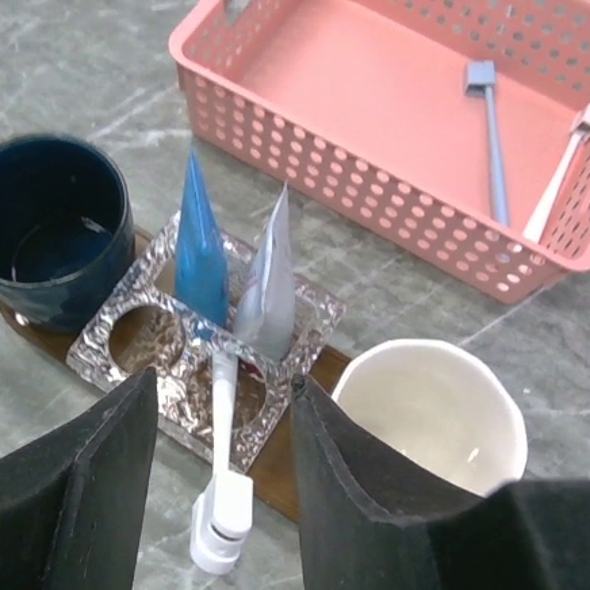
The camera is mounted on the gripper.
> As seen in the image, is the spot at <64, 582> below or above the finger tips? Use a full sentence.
In the image, the spot at <64, 582> is below the finger tips.
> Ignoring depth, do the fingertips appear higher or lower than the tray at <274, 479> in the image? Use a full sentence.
The fingertips are higher in the image.
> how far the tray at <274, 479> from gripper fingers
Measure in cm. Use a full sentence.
The tray at <274, 479> is located 20.6 centimeters from the end effector's fingertips.
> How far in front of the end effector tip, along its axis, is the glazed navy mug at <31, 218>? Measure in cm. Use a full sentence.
The glazed navy mug at <31, 218> lies ahead of the gripper tips, along the gripper axis, by 19.4 centimeters.
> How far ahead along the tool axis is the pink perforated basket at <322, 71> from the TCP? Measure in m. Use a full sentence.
The approach-axis offset between the TCP and the pink perforated basket at <322, 71> is 0.374 meters.
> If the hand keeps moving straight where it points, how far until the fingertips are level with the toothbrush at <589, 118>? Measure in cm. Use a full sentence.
Looking down the gripper's axis, the fingertips are behind the toothbrush at <589, 118> by 31.8 centimeters.
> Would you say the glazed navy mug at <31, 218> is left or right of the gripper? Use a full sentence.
The side of the gripper that the glazed navy mug at <31, 218> is on is the left.
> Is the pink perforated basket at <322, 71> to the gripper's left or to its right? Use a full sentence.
Measured against the claw, the pink perforated basket at <322, 71> lies right.
